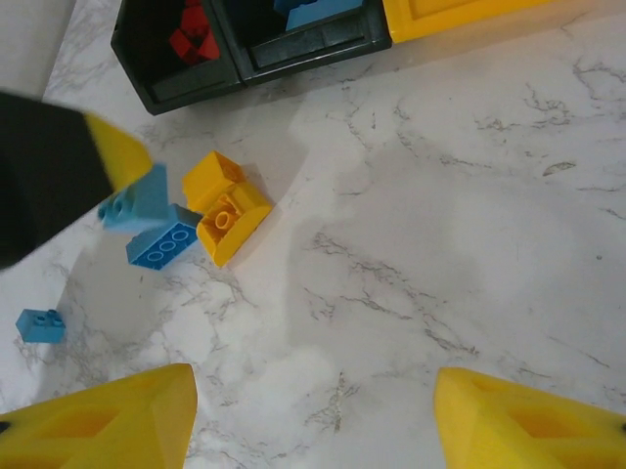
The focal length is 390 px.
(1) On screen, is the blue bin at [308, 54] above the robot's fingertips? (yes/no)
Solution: Yes.
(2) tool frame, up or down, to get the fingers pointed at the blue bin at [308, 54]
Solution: up
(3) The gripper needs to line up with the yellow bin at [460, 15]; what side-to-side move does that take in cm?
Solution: right: 8.2
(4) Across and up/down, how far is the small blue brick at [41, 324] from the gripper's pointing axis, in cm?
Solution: left: 27.5; down: 16.7
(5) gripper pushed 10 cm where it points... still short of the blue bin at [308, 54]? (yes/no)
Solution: Yes.
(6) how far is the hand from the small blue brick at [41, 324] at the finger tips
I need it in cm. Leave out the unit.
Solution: 40.0
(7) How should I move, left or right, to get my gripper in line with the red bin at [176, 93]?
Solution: left
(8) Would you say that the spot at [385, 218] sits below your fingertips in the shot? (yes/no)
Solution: No.
